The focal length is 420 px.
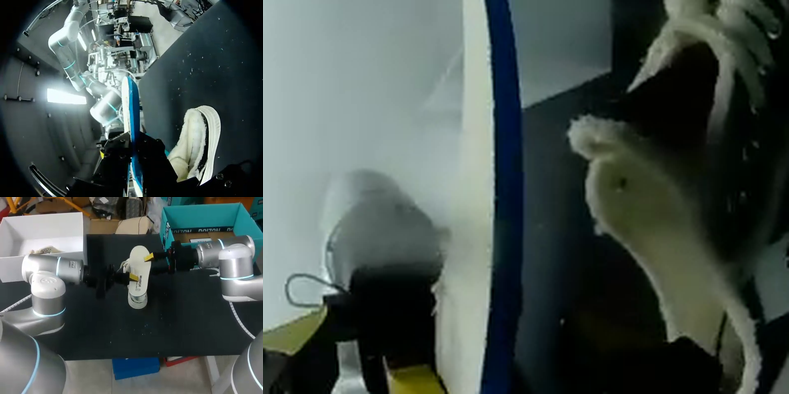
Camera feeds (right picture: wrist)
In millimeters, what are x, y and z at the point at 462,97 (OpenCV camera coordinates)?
(-85, -135, 557)

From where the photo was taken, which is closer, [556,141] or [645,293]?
[645,293]

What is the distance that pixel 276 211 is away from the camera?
139.2cm

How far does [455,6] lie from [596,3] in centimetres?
41.8

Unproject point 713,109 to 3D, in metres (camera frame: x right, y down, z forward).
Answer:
(0.063, -0.027, 0.129)

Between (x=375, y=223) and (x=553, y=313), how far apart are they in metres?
0.26

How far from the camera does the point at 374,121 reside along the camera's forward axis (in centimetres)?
144.6

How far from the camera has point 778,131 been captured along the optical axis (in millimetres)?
131

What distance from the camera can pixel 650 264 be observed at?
19.2cm

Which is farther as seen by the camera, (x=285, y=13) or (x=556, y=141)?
(x=285, y=13)

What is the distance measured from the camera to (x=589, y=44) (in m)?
0.37

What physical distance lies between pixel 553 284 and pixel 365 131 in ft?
3.90

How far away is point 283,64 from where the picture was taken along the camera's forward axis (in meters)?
1.32

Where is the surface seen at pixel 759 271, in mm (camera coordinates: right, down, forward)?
(84, 27, 133)

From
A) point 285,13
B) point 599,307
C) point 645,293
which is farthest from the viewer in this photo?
point 285,13

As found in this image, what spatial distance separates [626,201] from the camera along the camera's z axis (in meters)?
0.19

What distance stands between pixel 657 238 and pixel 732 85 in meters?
0.08

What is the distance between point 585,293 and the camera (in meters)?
0.41

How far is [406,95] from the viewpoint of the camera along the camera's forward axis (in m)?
1.46

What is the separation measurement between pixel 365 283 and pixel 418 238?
2.21 inches

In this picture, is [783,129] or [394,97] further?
[394,97]

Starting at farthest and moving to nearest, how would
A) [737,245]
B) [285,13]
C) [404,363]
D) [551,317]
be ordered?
[285,13] > [551,317] > [404,363] > [737,245]

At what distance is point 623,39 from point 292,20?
1431 mm
